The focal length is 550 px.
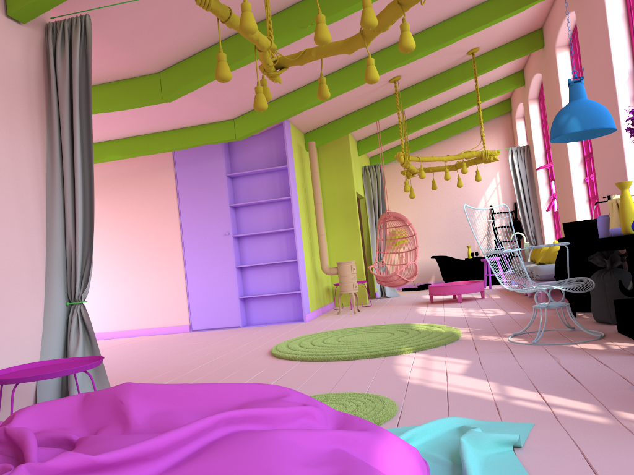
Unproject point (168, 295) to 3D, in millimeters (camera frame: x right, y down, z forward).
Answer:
(-2312, 814, 8562)

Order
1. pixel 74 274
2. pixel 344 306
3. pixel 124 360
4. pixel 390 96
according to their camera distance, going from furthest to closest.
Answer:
pixel 344 306
pixel 390 96
pixel 124 360
pixel 74 274

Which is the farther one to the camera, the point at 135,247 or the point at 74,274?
the point at 135,247

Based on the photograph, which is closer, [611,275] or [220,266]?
[611,275]

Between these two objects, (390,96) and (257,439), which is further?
(390,96)

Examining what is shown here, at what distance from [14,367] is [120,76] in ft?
11.2

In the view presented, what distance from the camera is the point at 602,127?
4469mm

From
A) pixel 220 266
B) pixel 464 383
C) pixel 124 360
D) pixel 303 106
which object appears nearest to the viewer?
pixel 464 383

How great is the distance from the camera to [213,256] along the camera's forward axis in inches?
330

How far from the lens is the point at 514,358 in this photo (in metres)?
4.05

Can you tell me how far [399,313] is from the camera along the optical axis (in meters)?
7.97

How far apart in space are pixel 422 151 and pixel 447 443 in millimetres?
11295

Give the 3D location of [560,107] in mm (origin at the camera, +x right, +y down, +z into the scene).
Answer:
(3549, -1996, 8018)

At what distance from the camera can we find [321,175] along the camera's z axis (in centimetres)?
1030

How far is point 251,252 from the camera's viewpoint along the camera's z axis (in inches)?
336

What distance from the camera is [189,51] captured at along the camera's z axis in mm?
5361

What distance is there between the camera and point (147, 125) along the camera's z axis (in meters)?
7.39

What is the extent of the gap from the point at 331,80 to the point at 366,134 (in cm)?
382

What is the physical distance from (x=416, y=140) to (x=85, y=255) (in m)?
10.3

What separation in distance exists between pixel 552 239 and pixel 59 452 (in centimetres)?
1014

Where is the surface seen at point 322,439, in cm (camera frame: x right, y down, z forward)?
(2, 58, 162)

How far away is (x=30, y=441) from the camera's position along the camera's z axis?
4.89ft

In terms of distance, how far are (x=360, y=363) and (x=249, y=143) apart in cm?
502
